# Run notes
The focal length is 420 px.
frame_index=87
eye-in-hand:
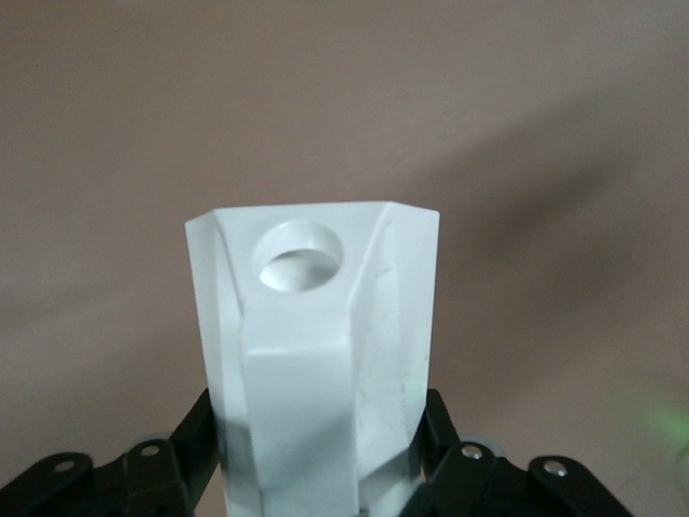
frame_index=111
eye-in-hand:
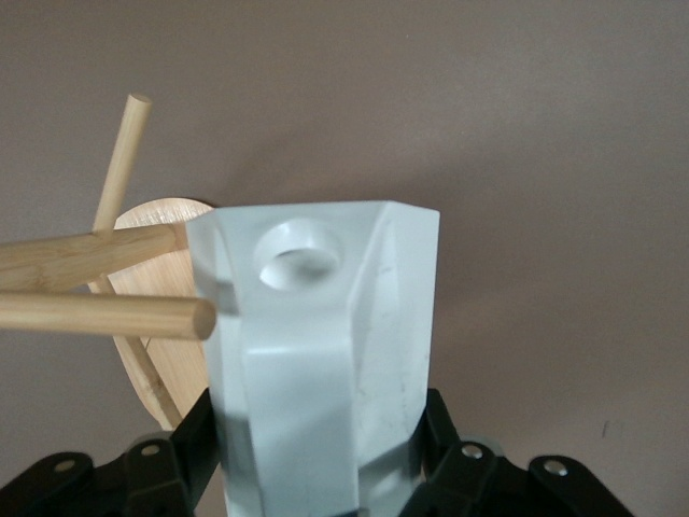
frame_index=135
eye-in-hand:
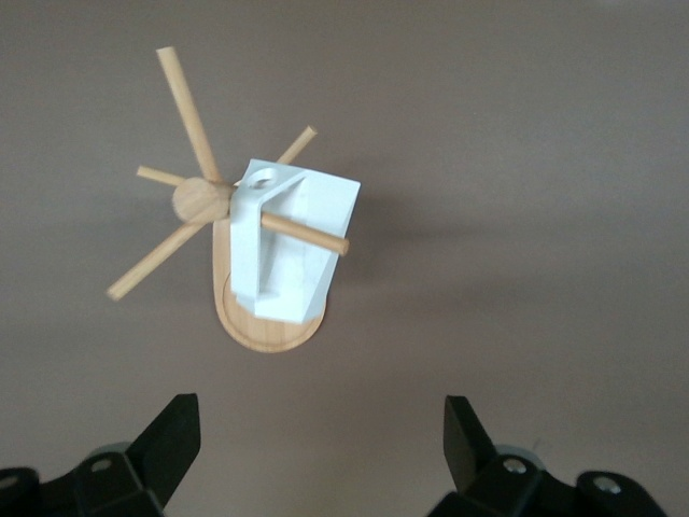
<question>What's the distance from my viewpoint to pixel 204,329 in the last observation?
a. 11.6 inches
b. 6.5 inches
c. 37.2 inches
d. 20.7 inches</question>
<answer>d</answer>
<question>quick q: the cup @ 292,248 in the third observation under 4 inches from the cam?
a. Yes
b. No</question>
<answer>b</answer>
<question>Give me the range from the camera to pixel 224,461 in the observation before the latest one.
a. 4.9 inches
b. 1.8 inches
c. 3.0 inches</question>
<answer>a</answer>
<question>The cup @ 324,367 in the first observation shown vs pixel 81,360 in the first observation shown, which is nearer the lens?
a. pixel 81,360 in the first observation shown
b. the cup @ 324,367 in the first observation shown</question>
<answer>b</answer>
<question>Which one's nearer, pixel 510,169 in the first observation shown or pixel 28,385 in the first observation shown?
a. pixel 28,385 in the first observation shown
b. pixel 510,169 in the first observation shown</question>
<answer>a</answer>
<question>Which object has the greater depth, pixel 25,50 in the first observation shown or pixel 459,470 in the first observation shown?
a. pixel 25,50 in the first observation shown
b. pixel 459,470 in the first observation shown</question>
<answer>a</answer>
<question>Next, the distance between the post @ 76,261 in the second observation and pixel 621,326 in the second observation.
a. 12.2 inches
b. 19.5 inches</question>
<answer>b</answer>
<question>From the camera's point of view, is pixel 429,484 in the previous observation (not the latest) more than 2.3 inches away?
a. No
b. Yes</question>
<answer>b</answer>
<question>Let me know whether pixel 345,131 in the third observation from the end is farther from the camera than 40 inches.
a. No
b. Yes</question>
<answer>a</answer>
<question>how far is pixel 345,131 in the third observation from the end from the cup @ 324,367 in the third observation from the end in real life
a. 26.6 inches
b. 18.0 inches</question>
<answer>b</answer>
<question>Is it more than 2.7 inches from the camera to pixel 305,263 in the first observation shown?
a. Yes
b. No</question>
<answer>a</answer>
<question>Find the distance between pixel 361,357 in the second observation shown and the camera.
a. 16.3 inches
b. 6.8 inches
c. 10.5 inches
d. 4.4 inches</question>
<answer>d</answer>
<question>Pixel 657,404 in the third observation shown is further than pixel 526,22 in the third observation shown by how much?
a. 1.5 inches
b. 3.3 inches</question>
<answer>b</answer>
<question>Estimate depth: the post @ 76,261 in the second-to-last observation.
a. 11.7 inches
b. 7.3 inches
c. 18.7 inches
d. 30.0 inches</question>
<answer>b</answer>
